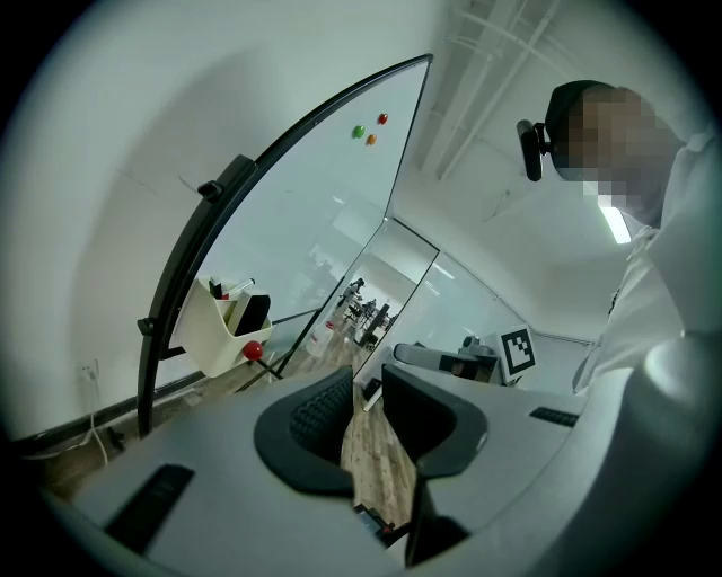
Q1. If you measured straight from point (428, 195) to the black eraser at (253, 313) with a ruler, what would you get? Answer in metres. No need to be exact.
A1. 2.78 m

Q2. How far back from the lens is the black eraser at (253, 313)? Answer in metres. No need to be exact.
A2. 0.24 m

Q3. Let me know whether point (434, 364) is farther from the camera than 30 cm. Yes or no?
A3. No

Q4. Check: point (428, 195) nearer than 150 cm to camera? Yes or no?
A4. No

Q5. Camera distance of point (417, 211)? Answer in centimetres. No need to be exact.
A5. 235 cm

